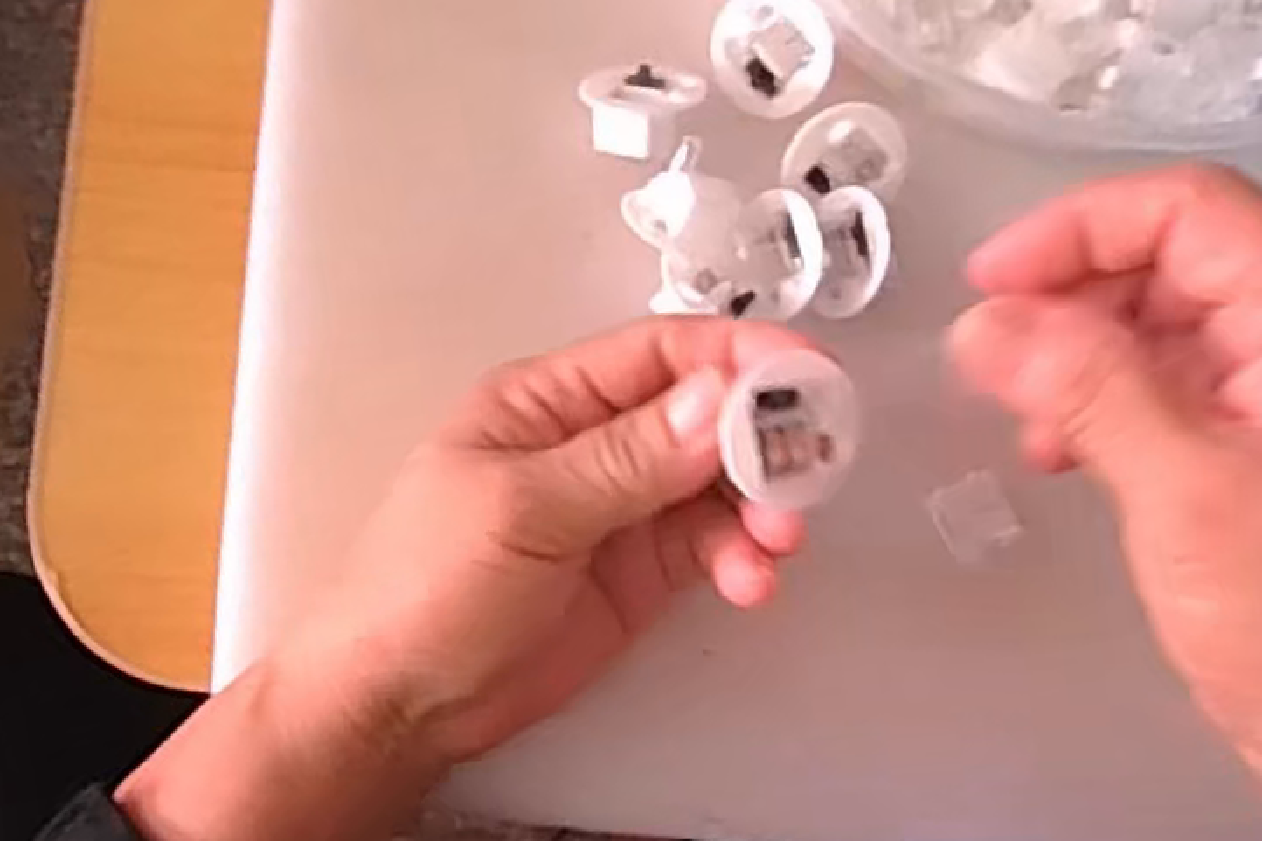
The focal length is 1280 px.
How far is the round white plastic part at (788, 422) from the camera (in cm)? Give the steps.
Endpoints: (791, 348), (790, 514)
Actual size: about 3.6 cm
Size in pixels = sqrt((791 - 790)^2 + (514 - 348)^2) = 166 px
Depth = focal length * actual size / size in pixels = 1280 * 3.6 / 166 = 27.8 cm
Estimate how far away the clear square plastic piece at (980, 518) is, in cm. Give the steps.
Endpoints: (953, 480), (991, 557)
Actual size: about 2.3 cm
Size in pixels = sqrt((991 - 953)^2 + (557 - 480)^2) = 86 px
Depth = focal length * actual size / size in pixels = 1280 * 2.3 / 86 = 34.2 cm
